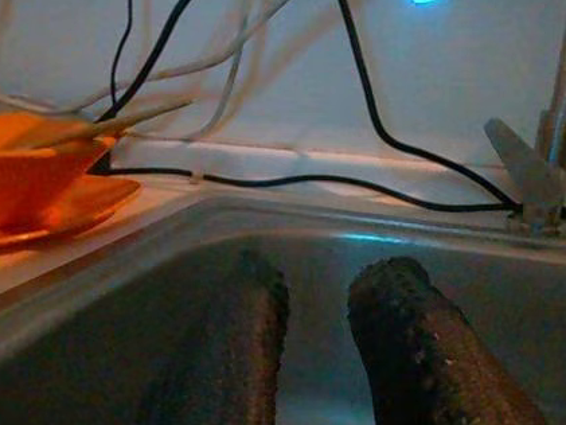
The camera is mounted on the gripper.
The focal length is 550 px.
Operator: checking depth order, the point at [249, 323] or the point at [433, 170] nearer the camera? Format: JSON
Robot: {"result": "point at [249, 323]"}
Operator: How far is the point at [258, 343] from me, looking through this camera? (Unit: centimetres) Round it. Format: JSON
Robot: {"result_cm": 7}
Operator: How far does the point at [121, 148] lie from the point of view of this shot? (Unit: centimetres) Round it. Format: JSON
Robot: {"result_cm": 53}
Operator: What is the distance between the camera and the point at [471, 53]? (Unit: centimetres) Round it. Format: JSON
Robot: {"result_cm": 41}
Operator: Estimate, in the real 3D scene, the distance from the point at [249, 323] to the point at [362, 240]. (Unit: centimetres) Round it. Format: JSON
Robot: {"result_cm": 31}
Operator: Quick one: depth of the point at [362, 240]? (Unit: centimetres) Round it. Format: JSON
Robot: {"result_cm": 38}
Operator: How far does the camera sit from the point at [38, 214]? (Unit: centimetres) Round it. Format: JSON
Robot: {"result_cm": 35}
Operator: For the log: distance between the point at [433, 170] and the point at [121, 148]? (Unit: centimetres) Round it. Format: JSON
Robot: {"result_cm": 29}
